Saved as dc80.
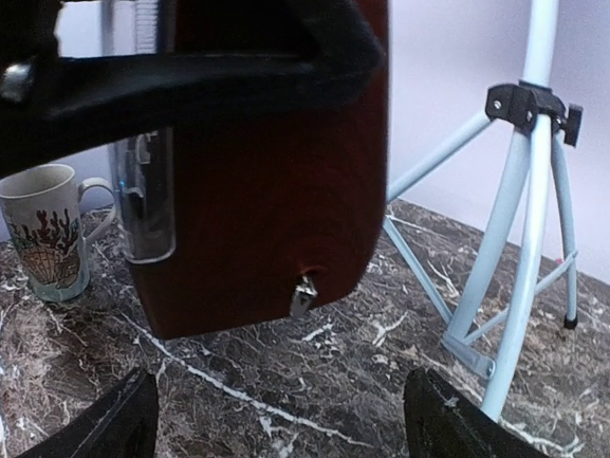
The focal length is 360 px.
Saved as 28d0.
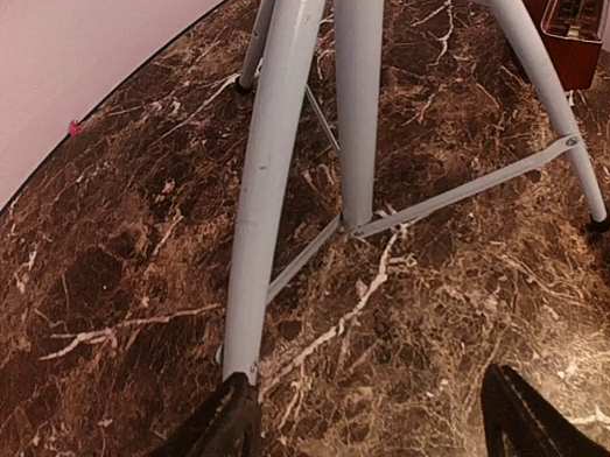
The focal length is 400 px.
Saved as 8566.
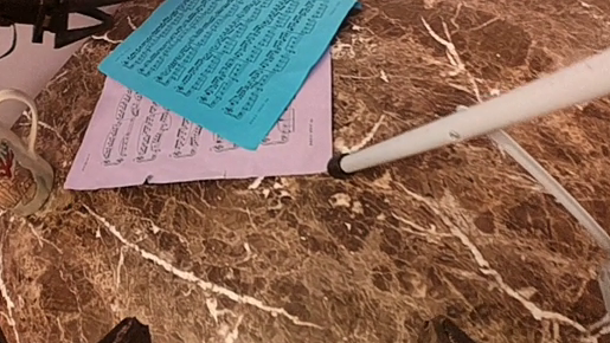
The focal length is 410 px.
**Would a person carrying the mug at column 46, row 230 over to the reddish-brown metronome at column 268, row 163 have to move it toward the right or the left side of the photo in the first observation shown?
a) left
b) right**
b

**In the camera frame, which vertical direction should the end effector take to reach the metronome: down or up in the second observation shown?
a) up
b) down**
a

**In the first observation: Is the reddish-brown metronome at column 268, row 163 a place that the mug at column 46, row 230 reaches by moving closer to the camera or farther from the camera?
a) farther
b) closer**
b

